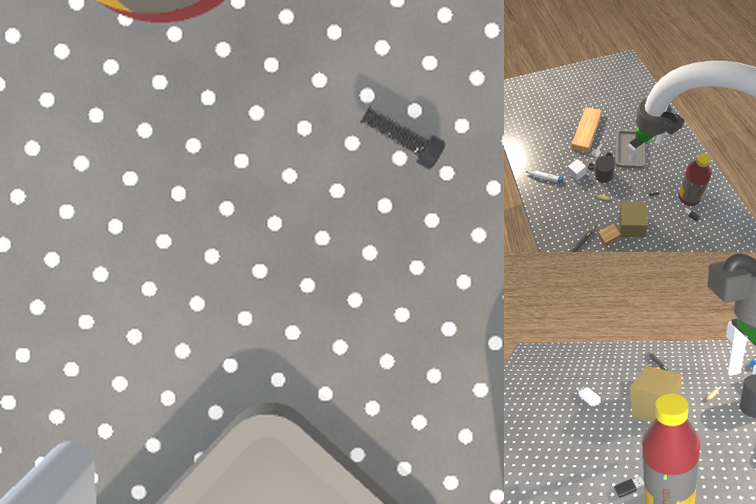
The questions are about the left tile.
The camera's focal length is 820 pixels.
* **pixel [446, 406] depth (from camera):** 23.8 cm
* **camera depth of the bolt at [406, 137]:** 22.4 cm
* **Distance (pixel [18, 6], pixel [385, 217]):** 11.9 cm
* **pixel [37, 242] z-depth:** 24.4 cm
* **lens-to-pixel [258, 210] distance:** 23.7 cm
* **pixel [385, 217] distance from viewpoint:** 23.4 cm
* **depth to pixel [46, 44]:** 23.8 cm
